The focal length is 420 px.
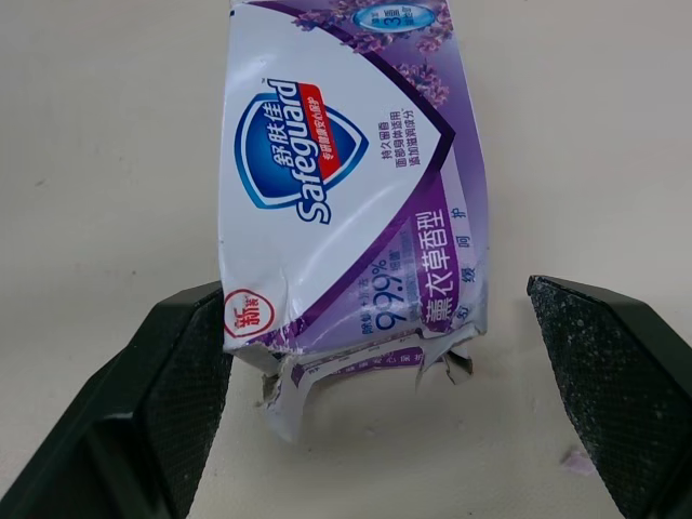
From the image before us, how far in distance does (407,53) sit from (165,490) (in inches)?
4.18

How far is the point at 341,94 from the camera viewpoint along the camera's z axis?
0.102 meters

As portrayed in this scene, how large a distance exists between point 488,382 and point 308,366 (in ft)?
0.171

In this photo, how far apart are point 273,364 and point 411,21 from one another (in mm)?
94

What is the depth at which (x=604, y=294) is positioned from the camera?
8.0 centimetres

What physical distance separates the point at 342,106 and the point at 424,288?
0.164 feet

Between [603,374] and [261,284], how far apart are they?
0.063 meters

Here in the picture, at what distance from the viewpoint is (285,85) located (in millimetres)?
103

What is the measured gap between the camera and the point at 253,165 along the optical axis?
9.3 cm

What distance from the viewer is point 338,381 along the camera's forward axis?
0.358 feet

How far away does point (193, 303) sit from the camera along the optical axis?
7.7 centimetres

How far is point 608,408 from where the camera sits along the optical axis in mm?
73

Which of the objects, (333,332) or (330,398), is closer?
(333,332)

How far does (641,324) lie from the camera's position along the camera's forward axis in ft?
0.226

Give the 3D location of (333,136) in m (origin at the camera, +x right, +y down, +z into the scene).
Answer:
(-0.003, -0.028, 0.097)

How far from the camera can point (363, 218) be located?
8.6 centimetres

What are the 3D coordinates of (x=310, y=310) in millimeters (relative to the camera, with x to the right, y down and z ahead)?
(-7, 9, 77)

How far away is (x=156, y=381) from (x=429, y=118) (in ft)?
0.256

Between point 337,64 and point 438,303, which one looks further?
point 337,64

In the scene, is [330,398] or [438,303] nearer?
[438,303]

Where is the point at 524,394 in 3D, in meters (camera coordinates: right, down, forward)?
(0.044, 0.034, 0.106)
